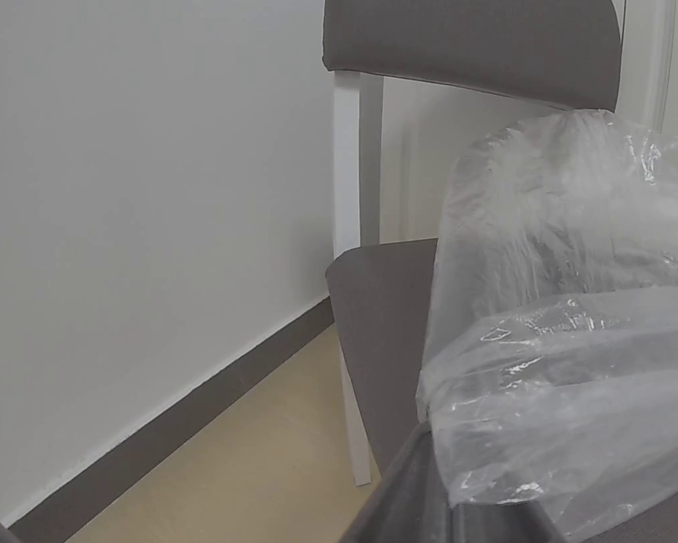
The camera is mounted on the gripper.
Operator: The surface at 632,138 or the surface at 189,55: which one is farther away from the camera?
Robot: surface at 189,55
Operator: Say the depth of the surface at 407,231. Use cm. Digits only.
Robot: 64.8
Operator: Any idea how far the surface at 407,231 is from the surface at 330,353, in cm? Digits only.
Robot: 40.7
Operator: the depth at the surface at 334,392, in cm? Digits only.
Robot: 76.1
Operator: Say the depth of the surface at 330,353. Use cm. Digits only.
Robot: 89.4
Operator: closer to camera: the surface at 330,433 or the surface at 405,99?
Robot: surface at 405,99
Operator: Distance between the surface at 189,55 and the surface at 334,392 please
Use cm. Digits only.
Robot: 69.3
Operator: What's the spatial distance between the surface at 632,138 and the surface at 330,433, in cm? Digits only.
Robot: 67.7
